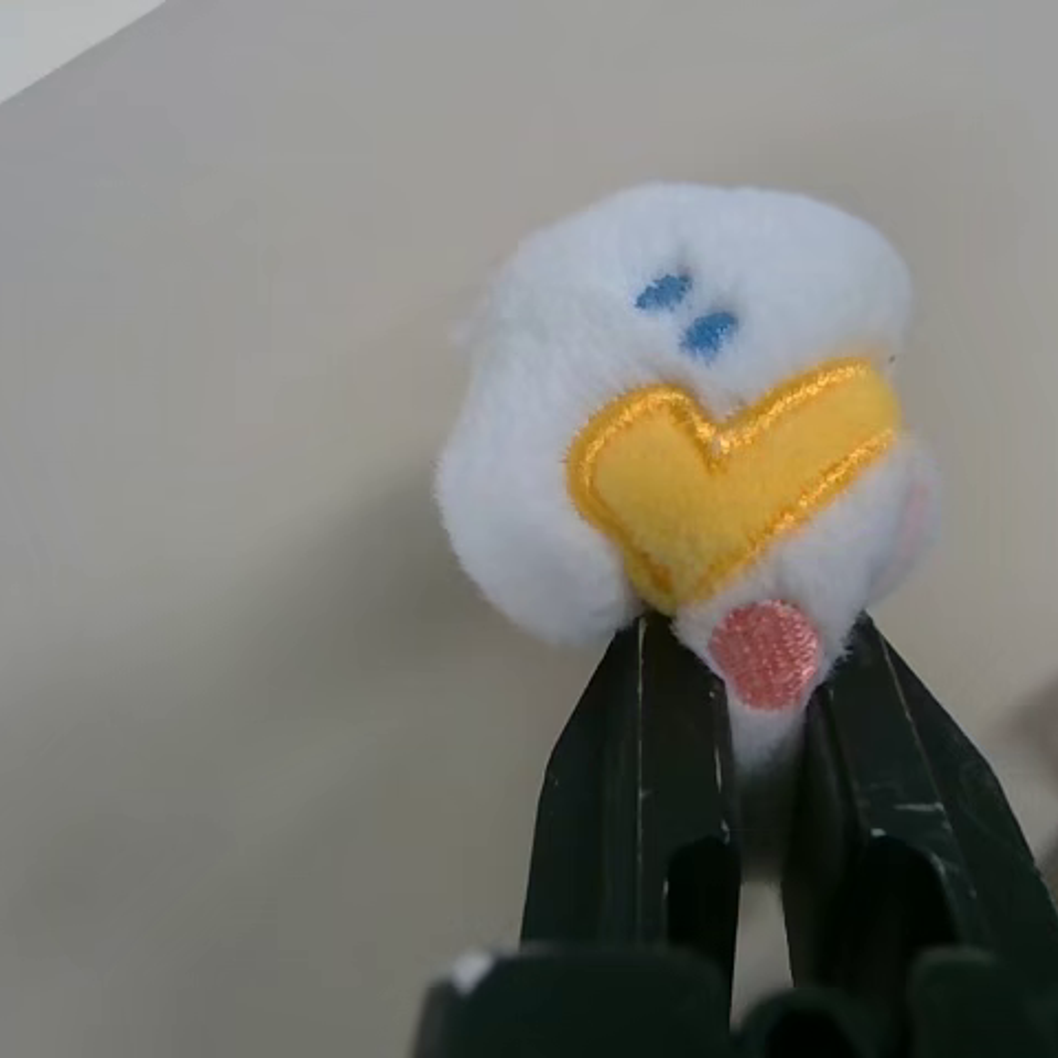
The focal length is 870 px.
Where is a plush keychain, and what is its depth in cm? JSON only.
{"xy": [695, 444], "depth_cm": 7.4}
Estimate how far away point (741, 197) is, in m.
0.083
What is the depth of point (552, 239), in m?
0.083
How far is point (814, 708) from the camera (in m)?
0.070
